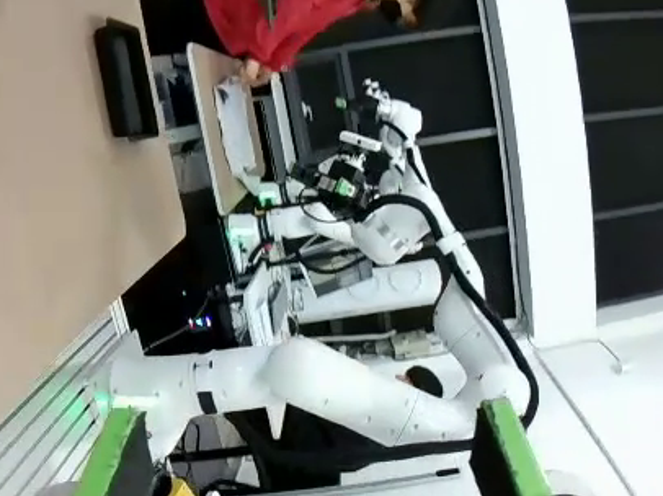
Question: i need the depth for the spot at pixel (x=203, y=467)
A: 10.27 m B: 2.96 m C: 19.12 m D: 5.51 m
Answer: B: 2.96 m

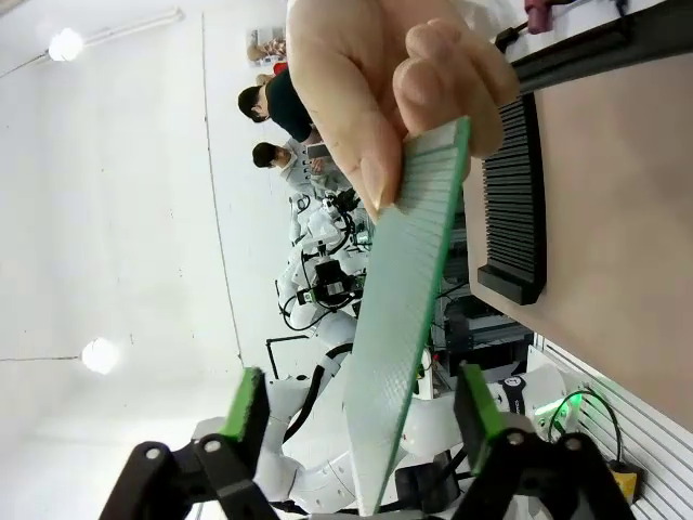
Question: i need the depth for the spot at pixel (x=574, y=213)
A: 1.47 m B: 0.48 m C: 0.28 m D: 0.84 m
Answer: B: 0.48 m

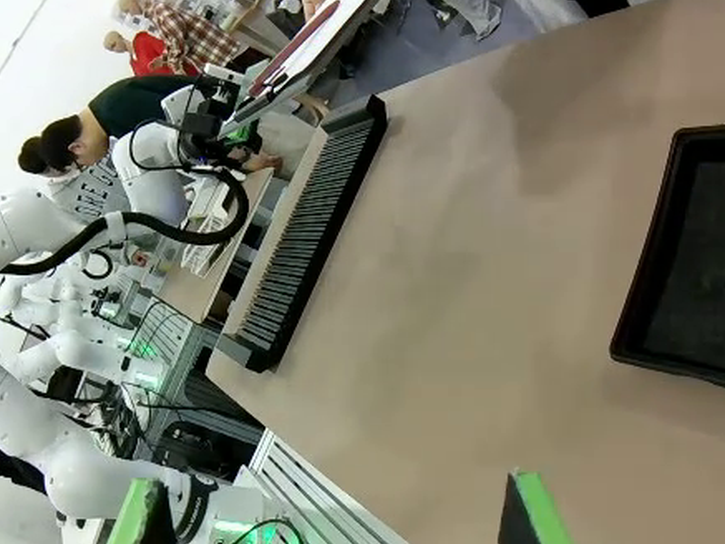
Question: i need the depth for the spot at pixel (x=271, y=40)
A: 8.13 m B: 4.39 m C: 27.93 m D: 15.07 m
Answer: B: 4.39 m

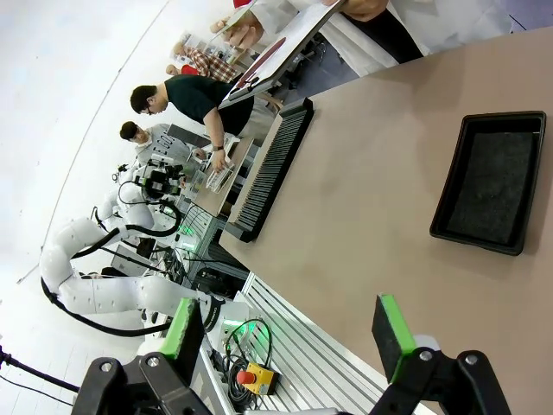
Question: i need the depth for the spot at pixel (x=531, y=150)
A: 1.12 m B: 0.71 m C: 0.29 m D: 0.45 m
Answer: C: 0.29 m

